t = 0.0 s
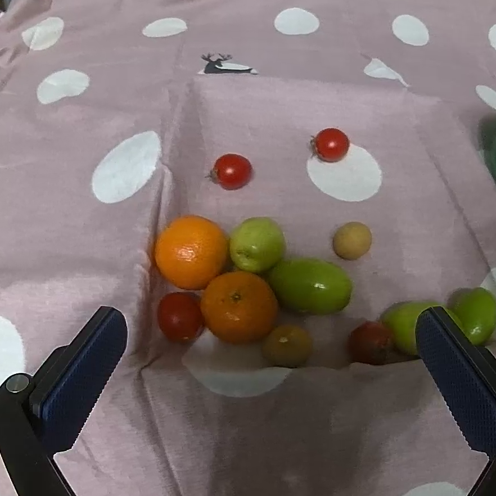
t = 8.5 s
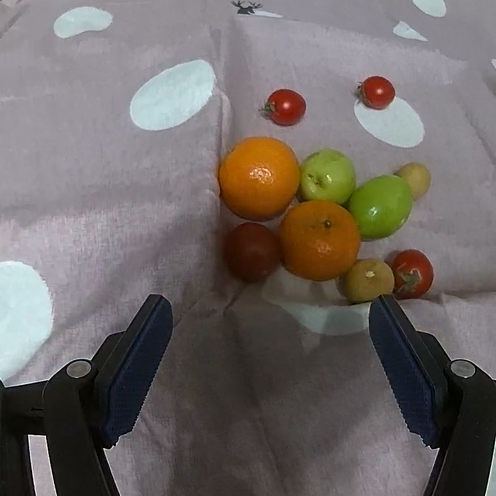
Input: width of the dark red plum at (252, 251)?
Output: 3.0 centimeters
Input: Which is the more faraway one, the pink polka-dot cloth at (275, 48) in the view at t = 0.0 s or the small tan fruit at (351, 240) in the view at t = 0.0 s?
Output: The pink polka-dot cloth
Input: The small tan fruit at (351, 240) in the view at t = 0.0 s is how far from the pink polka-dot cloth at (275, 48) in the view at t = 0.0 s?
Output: 31.8 centimeters
